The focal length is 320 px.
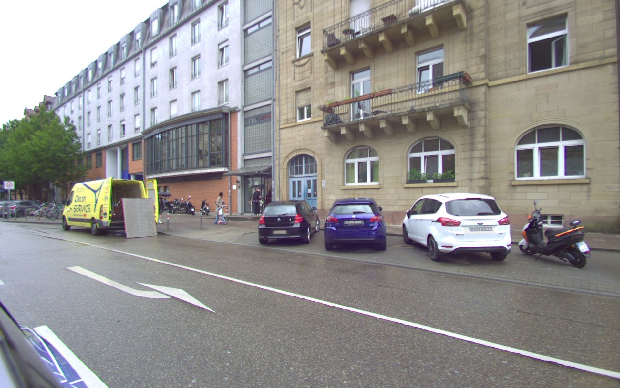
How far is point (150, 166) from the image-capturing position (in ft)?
96.2

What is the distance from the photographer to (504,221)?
709 centimetres

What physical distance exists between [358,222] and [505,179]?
6.88m

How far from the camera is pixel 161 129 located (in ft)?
88.2

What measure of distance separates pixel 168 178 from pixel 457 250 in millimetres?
26395

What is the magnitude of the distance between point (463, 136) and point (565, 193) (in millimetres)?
3780

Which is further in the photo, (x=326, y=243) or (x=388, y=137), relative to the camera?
(x=388, y=137)

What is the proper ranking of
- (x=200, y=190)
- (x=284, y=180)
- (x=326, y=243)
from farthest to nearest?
(x=200, y=190)
(x=284, y=180)
(x=326, y=243)

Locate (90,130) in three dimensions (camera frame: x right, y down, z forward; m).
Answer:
(-27.68, -7.77, 41.51)

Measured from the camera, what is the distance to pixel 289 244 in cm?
1049

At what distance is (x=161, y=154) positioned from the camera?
2743cm

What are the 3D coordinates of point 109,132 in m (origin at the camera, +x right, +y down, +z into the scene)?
(-22.95, -6.85, 37.87)

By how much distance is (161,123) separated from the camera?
96.4 ft

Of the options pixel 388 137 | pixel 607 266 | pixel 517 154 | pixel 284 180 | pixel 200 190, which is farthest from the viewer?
pixel 200 190

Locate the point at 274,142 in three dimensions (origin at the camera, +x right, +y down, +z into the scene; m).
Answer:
(-1.87, -3.03, 19.73)

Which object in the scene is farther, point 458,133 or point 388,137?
point 388,137

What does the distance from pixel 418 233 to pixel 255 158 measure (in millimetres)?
14318

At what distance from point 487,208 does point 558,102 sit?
6845 millimetres

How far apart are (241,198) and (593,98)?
59.8 ft

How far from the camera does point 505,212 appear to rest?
7.18 meters

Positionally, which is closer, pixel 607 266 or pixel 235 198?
pixel 607 266

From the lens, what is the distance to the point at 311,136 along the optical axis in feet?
58.8

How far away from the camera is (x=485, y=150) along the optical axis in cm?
1200
